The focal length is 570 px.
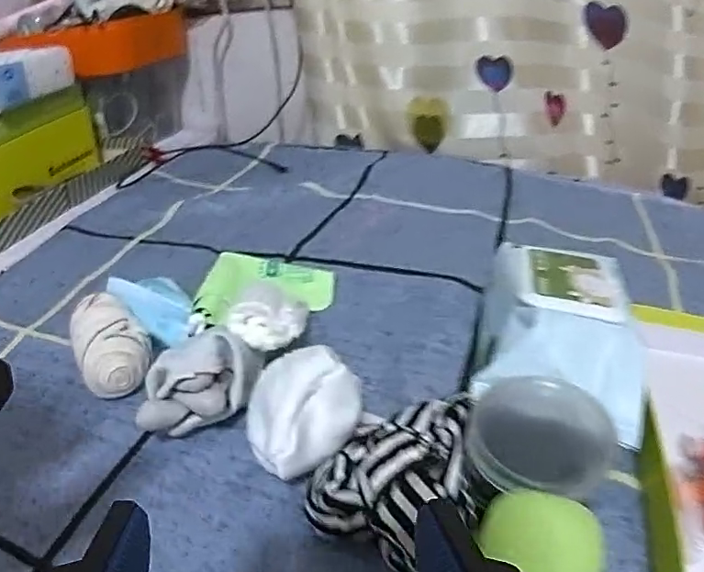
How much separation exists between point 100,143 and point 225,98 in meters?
0.22

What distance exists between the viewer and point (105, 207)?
579mm

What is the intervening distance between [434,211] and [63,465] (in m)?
0.42

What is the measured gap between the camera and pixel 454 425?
25.5 cm

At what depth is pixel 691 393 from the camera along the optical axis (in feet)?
1.08

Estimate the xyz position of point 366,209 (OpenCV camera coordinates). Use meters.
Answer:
(0.015, -0.077, 0.566)

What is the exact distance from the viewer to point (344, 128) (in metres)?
0.74

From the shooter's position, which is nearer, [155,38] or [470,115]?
[470,115]

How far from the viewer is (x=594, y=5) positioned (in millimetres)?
636

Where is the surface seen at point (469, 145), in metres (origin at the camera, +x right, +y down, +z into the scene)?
(0.154, -0.183, 0.708)

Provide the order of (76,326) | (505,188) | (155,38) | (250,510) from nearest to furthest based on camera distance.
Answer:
1. (250,510)
2. (76,326)
3. (505,188)
4. (155,38)

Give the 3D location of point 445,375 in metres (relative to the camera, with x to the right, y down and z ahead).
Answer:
(0.059, 0.054, 0.347)

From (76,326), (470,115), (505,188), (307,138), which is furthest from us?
(307,138)

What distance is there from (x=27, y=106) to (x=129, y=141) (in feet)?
0.61

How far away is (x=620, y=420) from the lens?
10.34 inches

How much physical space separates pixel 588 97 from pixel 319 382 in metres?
0.64

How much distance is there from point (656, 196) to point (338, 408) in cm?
57.7

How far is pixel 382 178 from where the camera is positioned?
2.094 feet

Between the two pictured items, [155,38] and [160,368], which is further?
[155,38]

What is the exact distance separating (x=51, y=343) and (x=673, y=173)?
750 millimetres

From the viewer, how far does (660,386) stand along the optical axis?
33.6 centimetres

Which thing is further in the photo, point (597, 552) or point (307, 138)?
point (307, 138)

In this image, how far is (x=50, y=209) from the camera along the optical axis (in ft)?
1.95
